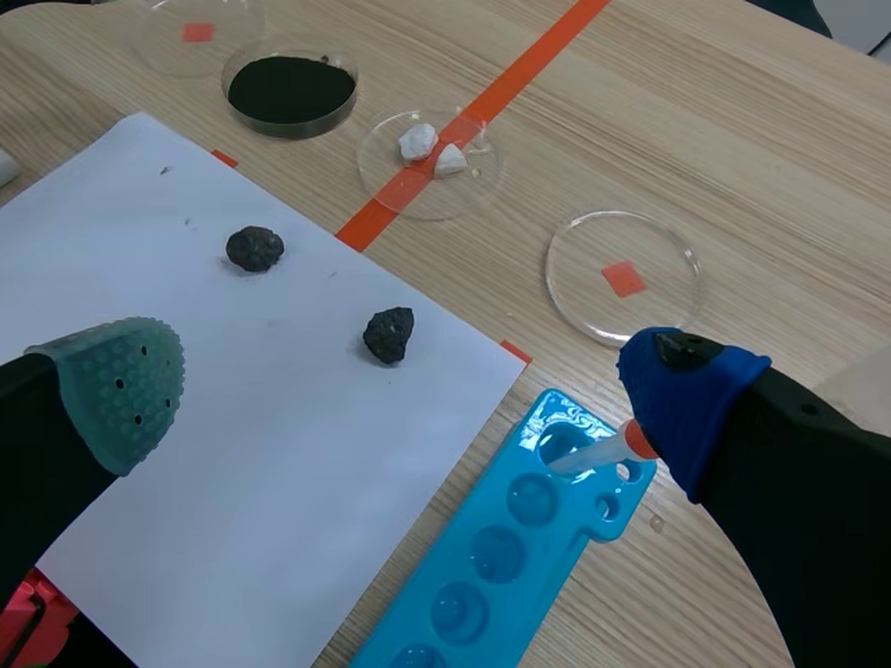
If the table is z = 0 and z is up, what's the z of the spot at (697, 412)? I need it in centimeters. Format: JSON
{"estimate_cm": 18.6}
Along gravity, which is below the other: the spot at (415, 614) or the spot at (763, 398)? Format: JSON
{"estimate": "spot at (415, 614)"}
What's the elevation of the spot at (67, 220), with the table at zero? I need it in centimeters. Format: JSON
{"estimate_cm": 0.0}
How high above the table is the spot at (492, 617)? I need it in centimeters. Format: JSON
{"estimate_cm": 1.8}
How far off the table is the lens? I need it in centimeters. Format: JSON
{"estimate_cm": 27.2}
